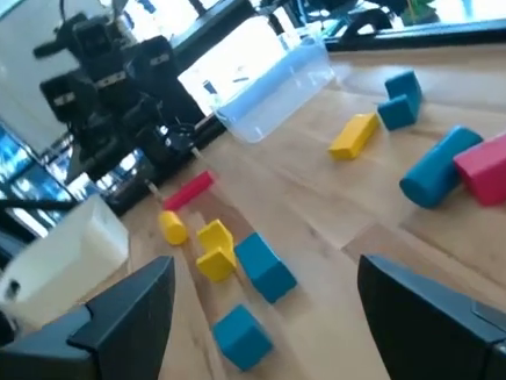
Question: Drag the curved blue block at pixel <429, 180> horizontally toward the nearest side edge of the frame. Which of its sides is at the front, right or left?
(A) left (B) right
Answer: B

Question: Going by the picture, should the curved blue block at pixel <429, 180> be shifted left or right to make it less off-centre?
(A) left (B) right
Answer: A

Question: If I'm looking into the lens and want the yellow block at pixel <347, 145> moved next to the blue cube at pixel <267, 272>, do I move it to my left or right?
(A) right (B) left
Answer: A

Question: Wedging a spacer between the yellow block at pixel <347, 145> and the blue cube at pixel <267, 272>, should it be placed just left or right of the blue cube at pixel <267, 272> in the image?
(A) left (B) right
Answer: B

